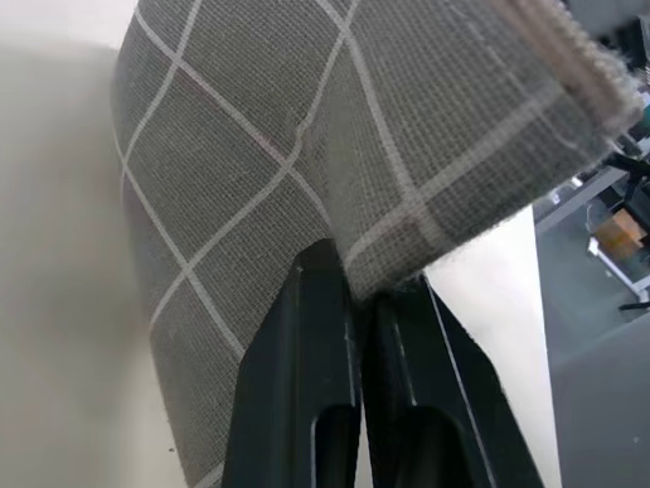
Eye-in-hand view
Euclidean distance point (221, 109) to the grey plaid pouch located at (323, 109): 35 millimeters
point (221, 109) or the grey plaid pouch located at (323, 109) in front: The grey plaid pouch located at (323, 109)
point (342, 24) vs point (202, 397) closest: Point (342, 24)
farther from camera (point (323, 312) vs point (243, 289)): Point (243, 289)
distance from camera to point (431, 226): 66 millimeters
